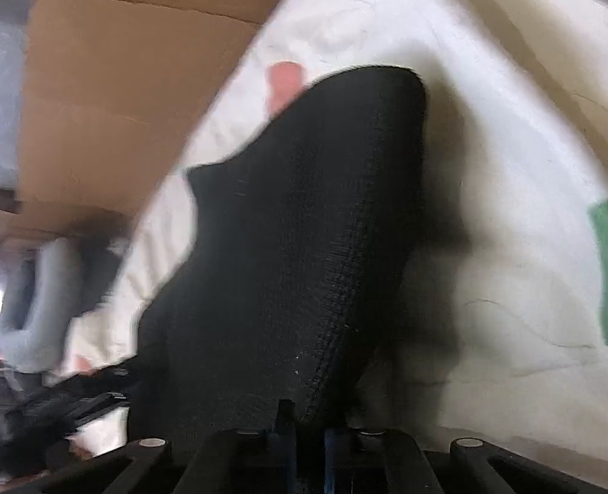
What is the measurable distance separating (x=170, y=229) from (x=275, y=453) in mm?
387

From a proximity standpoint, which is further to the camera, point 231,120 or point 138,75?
point 138,75

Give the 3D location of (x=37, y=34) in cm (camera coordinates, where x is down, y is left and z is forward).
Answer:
(-20.6, 24.6, 33.8)

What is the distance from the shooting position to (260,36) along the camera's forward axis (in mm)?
338

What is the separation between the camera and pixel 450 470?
0.259 ft

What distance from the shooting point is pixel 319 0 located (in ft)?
0.839

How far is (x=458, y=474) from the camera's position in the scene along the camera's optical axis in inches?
3.00

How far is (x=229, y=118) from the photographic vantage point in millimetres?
364

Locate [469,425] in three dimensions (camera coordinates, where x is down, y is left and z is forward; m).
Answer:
(0.055, -0.052, 0.128)

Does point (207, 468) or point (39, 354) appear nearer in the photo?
point (207, 468)

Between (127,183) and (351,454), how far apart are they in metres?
0.630

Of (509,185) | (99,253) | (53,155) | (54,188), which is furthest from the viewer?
(99,253)

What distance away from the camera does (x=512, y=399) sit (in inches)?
4.59

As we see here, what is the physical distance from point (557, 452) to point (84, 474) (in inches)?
4.51

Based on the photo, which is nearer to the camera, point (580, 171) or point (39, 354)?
point (580, 171)

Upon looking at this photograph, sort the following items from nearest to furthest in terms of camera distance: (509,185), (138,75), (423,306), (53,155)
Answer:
(509,185)
(423,306)
(138,75)
(53,155)

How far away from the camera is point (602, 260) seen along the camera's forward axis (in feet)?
0.321

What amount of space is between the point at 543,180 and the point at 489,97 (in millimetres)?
37

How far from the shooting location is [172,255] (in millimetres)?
426

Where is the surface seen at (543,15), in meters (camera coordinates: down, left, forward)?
(-0.078, -0.076, 0.119)

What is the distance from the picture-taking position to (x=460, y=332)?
0.139m

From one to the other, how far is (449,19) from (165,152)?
468 millimetres

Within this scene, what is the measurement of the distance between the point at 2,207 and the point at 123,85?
0.427 meters
